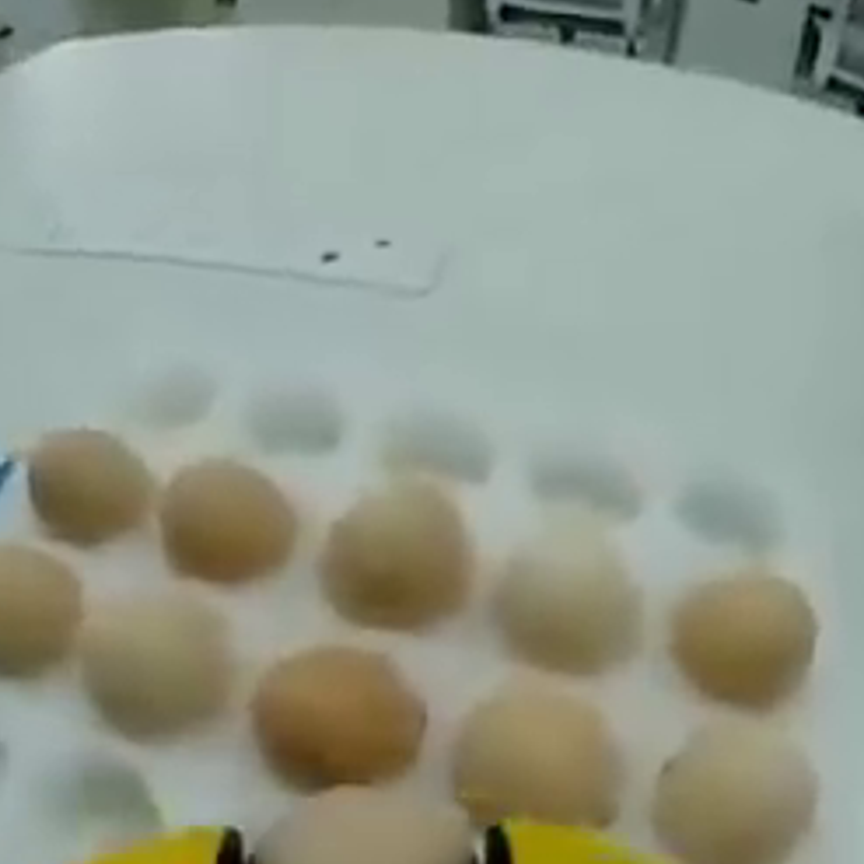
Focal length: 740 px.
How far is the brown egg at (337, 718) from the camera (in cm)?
18.5
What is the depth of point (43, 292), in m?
0.39
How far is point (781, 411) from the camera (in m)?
0.30
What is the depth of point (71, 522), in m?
0.22
